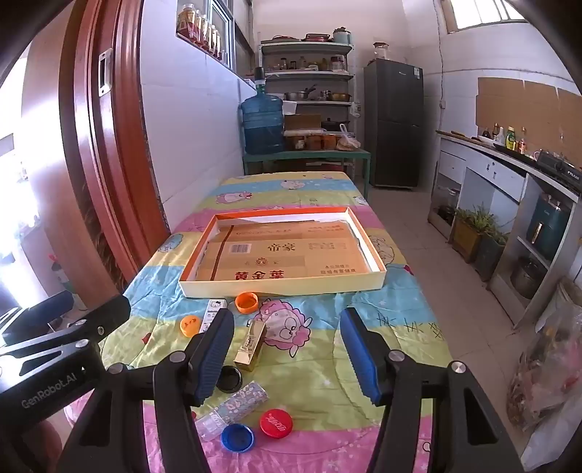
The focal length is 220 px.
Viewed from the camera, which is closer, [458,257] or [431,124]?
[458,257]

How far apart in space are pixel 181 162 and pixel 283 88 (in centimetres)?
221.8

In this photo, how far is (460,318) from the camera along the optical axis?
800 millimetres

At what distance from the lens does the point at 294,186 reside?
0.722m

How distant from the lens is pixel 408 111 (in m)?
1.725

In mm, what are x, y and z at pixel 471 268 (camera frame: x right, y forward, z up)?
(1156, 1063, -91)

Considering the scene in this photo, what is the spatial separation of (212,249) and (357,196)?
1.452 ft

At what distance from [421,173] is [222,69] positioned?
2.338 meters

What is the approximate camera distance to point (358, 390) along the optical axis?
0.616 feet

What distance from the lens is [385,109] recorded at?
175.1 centimetres

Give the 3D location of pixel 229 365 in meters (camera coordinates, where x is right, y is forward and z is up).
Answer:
(-0.067, 0.221, -0.124)

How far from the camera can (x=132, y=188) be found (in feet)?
1.151

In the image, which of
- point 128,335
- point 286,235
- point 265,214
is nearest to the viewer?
point 128,335

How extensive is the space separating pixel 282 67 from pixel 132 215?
2.484 meters

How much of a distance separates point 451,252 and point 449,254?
0.164 ft

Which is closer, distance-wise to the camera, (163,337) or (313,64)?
(163,337)

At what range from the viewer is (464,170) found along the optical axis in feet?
3.345

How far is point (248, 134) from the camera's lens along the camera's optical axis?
1.248m

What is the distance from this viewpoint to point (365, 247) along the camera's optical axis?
0.377m

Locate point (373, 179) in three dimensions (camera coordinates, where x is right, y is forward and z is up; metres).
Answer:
(0.914, 2.209, 0.808)

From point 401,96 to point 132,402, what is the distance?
8.507 feet

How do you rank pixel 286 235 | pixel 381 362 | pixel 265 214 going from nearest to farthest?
pixel 381 362 → pixel 286 235 → pixel 265 214

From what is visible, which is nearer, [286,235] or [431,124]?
[286,235]
